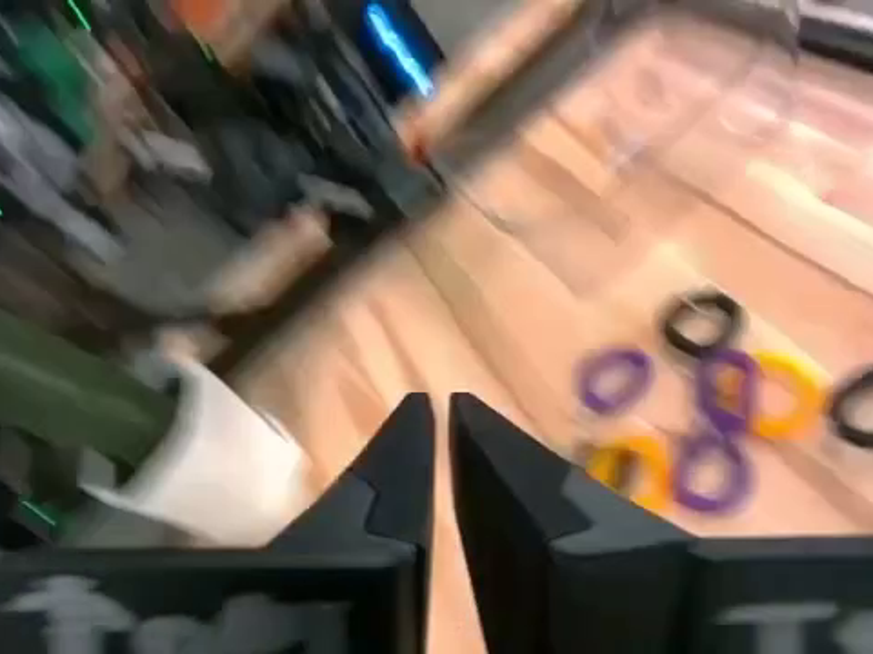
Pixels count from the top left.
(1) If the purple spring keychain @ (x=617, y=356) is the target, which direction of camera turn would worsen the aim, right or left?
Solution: left
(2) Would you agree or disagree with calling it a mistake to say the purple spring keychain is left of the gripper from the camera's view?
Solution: agree
